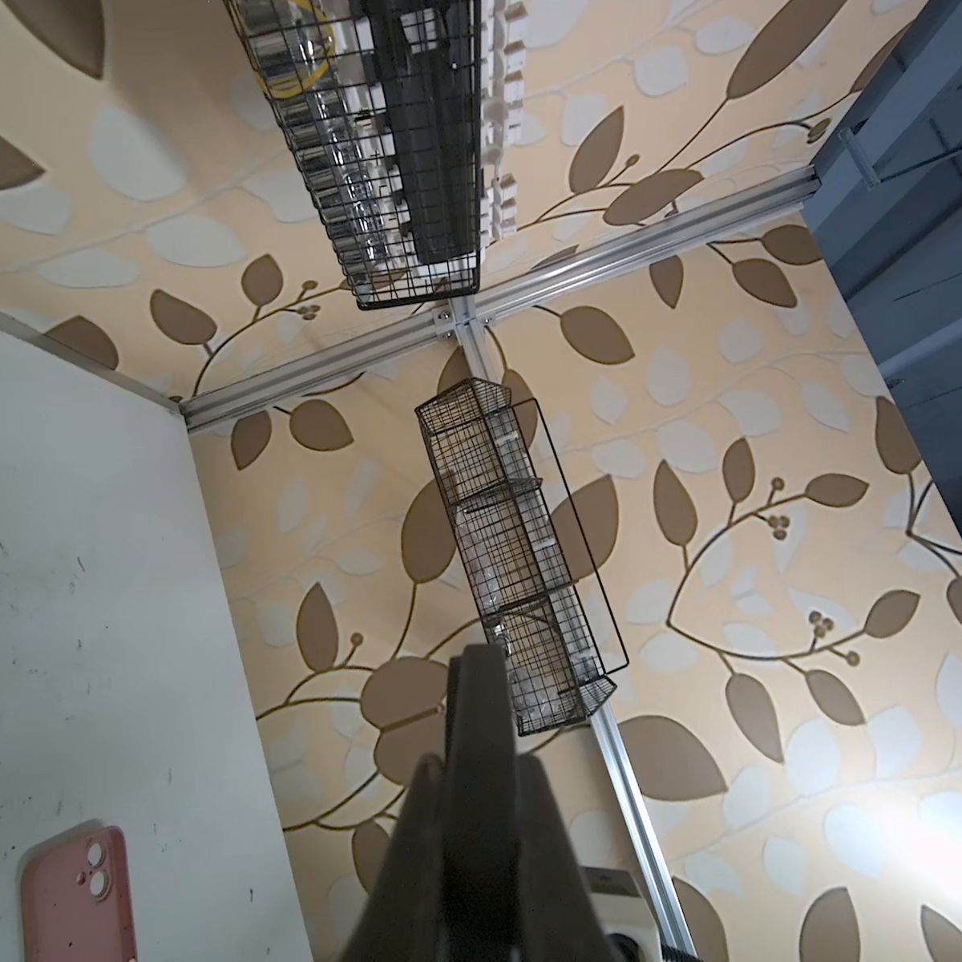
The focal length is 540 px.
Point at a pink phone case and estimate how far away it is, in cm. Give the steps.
Pixel: (78, 919)
Endpoints: (21, 900), (129, 893)
Span in the image = √((129 − 21)² + (900 − 893)²) = 108 px
Actual span ≈ 7.6 cm
Distance = focal length × actual span / span in the image = 540 × 7.6 / 108 = 38.0 cm
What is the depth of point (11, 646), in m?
0.382
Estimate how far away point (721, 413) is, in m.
0.754
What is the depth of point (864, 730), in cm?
67.9
